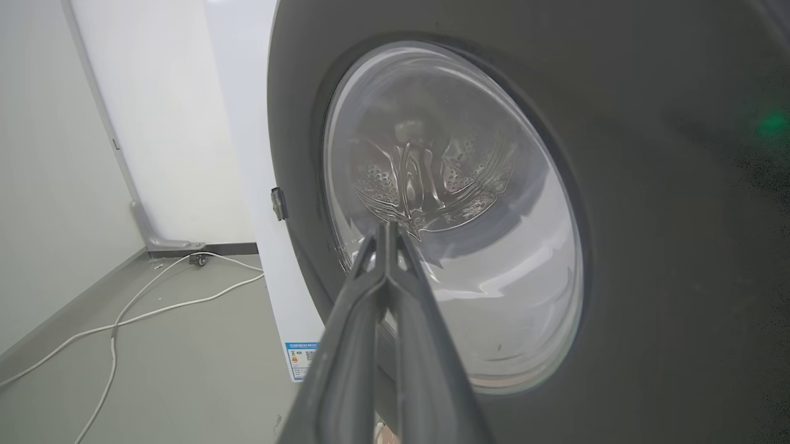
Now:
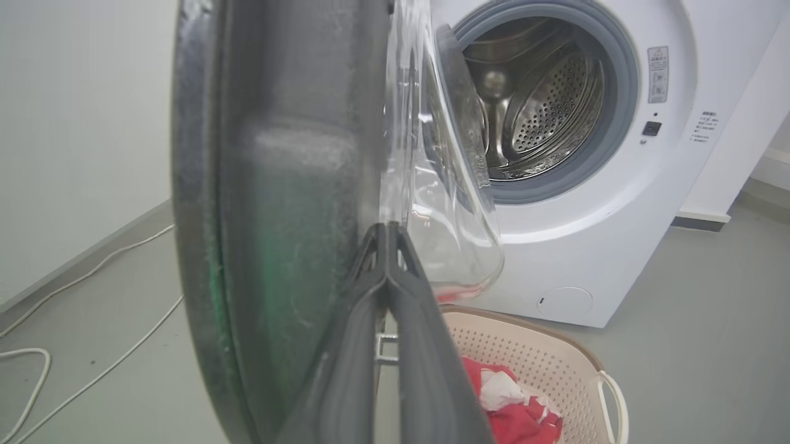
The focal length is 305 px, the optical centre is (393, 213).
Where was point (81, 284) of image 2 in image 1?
out of view
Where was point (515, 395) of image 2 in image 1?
out of view
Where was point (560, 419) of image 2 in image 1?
out of view
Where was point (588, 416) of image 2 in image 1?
out of view
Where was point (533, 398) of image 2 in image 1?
out of view
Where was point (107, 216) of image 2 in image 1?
out of view
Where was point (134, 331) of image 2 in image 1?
out of view
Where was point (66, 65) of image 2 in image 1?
out of view
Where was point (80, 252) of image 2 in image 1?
out of view
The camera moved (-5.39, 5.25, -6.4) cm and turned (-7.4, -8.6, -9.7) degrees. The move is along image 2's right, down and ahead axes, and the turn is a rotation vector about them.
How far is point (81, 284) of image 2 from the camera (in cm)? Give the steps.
Match in image 1: out of view, so can't triangulate
Depth ≈ 78.0 cm
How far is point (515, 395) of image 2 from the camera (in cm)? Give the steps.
Match in image 1: out of view, so can't triangulate
Depth ≈ 46.9 cm
